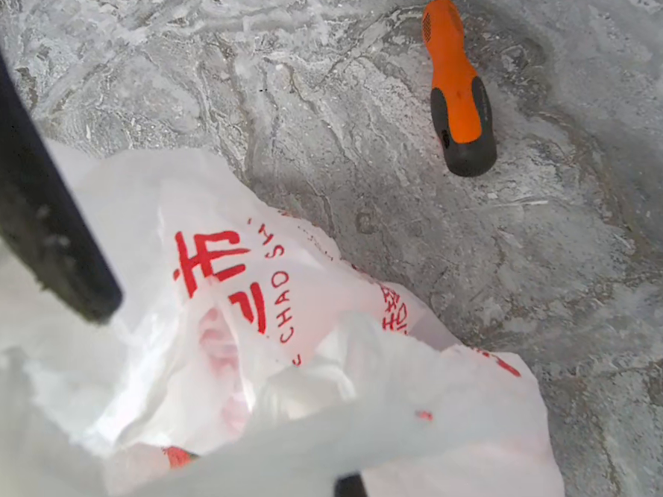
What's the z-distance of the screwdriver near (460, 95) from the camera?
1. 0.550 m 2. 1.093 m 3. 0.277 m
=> 3
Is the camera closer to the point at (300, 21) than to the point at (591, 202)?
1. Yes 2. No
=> 2
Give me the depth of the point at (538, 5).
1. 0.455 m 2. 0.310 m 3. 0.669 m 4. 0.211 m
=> 2
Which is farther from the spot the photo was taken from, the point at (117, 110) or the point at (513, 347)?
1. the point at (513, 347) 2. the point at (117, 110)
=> 2
